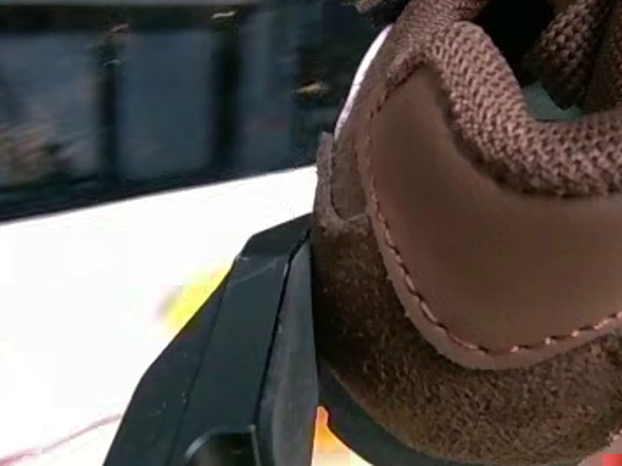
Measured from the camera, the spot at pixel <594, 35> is 2.8 inches away.
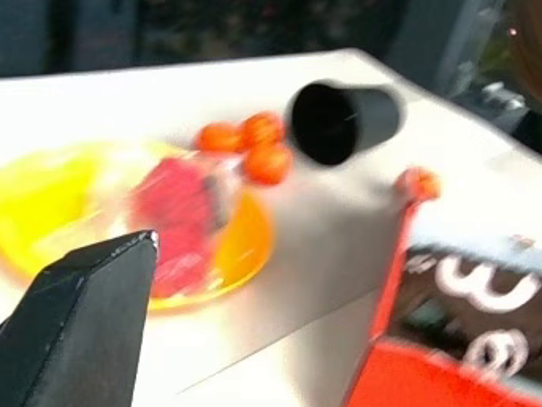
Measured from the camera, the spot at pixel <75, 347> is 2.8 inches away.
